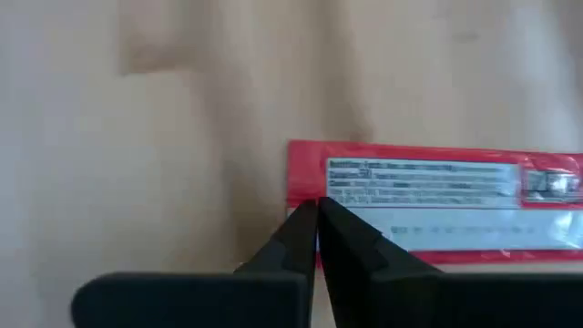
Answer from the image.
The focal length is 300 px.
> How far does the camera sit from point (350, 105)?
I'd say 12.0 centimetres.
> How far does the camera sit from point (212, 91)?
I'd say 11.1 centimetres.
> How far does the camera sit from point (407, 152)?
I'd say 12.1 centimetres.
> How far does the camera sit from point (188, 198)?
I'd say 10.5 centimetres.
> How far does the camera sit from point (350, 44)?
I'd say 12.3 centimetres.
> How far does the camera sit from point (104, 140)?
I'd say 10.2 centimetres.
